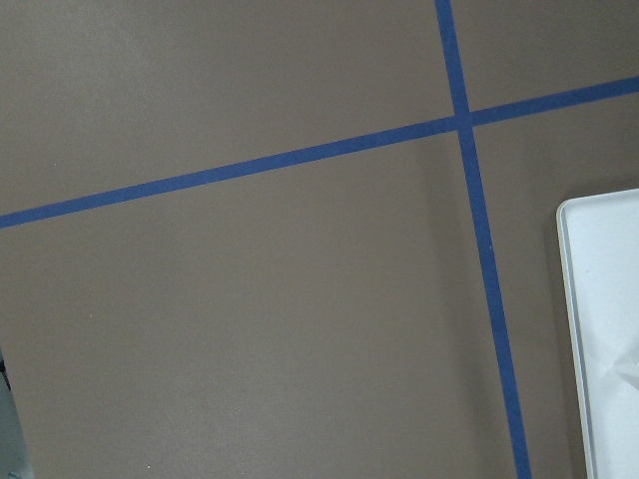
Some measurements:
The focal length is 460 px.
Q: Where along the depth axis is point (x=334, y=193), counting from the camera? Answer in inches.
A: Approximately 13.2 in.
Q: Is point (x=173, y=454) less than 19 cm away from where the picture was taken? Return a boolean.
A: False
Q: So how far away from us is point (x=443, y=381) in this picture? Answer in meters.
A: It's 0.337 m away.
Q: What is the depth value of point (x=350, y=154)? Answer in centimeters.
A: 33.0 cm or so.
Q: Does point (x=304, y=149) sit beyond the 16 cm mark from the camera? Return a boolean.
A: True
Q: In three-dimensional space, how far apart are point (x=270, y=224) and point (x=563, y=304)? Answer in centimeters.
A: ~21.4 cm
